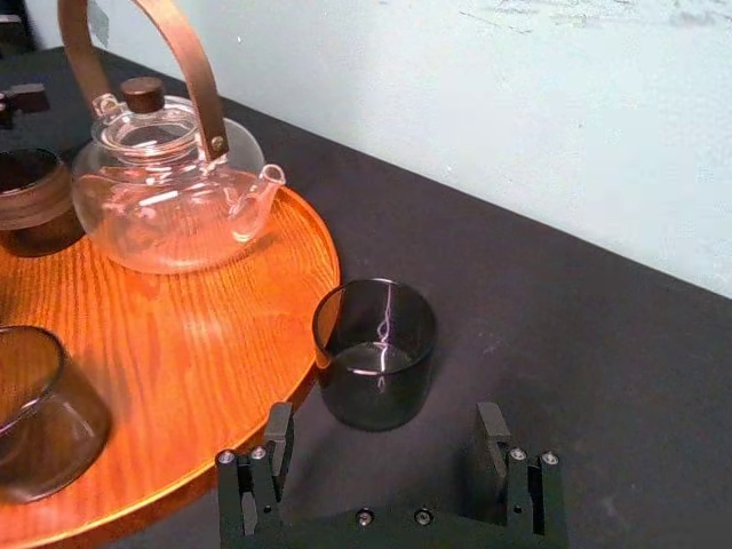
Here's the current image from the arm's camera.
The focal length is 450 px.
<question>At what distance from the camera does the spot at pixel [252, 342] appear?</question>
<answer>From the viewpoint of this photo, the spot at pixel [252, 342] is 0.293 metres away.</answer>
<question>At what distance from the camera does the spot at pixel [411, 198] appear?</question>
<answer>From the viewpoint of this photo, the spot at pixel [411, 198] is 0.419 metres away.</answer>
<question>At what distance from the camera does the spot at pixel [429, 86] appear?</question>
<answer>From the viewpoint of this photo, the spot at pixel [429, 86] is 0.396 metres away.</answer>
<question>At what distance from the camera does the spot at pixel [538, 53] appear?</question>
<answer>From the viewpoint of this photo, the spot at pixel [538, 53] is 0.325 metres away.</answer>
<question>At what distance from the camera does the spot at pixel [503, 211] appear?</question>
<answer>From the viewpoint of this photo, the spot at pixel [503, 211] is 0.405 metres away.</answer>
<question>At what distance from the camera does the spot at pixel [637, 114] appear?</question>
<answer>From the viewpoint of this photo, the spot at pixel [637, 114] is 0.307 metres away.</answer>
